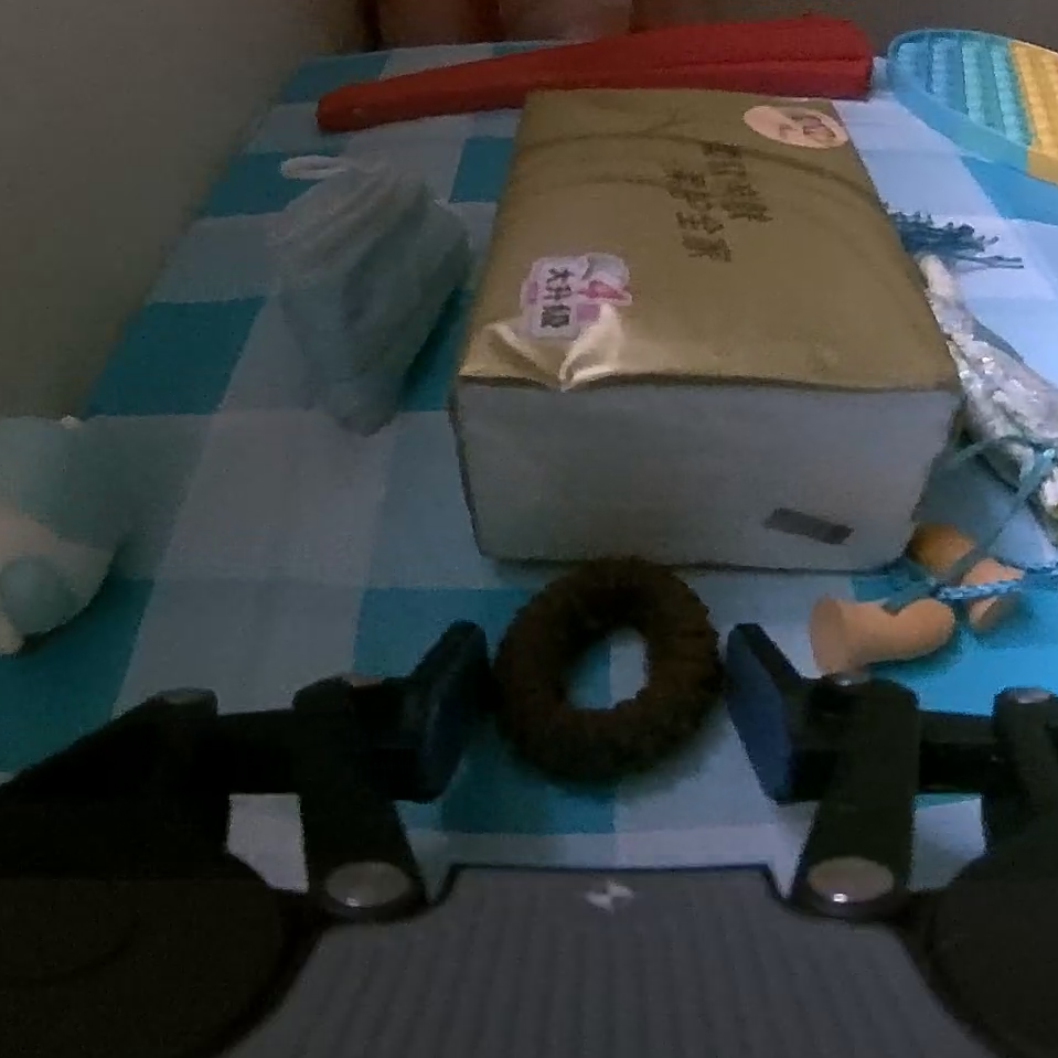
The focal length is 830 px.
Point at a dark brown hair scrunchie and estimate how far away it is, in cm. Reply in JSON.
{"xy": [572, 744], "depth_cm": 14.0}
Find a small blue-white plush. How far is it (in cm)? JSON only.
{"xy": [32, 504], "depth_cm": 14.2}
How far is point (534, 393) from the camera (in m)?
0.142
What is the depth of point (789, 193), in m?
0.180
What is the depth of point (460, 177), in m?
0.305
